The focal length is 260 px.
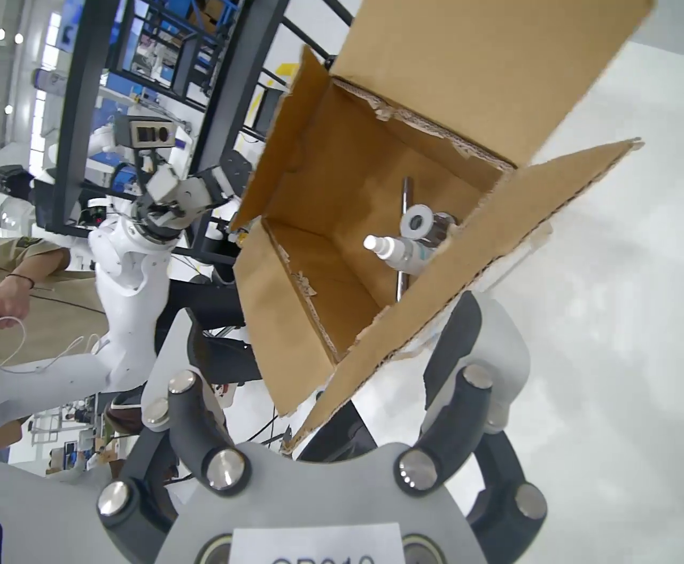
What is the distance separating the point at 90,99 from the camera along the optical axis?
1.790ft

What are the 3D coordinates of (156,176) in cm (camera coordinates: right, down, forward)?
(-17.7, -10.3, 24.9)

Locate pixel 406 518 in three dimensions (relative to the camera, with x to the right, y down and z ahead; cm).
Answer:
(1.4, 4.8, 5.0)

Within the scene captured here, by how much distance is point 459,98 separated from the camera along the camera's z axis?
0.199 metres

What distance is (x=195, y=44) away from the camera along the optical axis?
117.6 centimetres

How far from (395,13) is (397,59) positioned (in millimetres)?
61

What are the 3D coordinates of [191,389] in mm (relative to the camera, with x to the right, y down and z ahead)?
(-41, 32, 74)

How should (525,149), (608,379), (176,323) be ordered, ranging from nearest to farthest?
(176,323), (525,149), (608,379)

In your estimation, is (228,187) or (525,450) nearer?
(525,450)

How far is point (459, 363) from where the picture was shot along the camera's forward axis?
76 mm

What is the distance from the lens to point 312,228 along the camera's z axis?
497 millimetres

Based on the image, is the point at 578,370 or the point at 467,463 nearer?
the point at 578,370

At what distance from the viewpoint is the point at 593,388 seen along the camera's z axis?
23.6 centimetres

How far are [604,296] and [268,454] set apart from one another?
33.4 centimetres

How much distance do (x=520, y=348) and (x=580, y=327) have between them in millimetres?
262

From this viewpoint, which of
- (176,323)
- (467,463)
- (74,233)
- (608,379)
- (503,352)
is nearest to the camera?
(503,352)

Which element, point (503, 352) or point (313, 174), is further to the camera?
point (313, 174)

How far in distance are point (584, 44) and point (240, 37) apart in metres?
0.963

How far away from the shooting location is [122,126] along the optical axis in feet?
0.945

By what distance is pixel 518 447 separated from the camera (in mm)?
277

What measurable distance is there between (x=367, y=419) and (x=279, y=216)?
14.86 inches

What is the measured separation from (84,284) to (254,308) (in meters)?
0.645

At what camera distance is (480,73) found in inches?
7.35
